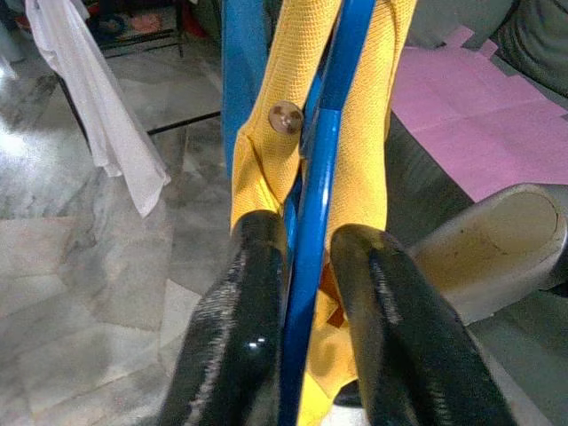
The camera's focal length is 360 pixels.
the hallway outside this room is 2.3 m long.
Operator: Check: the small brown button at pixel (286, 117) nearer than 5 centimetres to camera?
Robot: No
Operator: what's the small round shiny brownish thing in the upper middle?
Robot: a button or snap
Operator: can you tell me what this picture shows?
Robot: two dark gripper fingers are close to some hanging yellow fabric and a long blue strip, with a grey tiled floor, a white cloth and a pink sheet around them.
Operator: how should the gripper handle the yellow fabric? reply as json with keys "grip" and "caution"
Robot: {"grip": "pinch a fold of the fabric gently between the fingers", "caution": "move slowly so it doesn't snag or pull on the blue strip"}
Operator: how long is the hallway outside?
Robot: 2.3 m
Operator: From the camera's point of view, which is nearer: the surface at (91, 98) or the surface at (214, 185)?
Robot: The surface at (91, 98)
Operator: So how far away from us is the surface at (531, 273) in this picture?
Robot: 27.8 centimetres
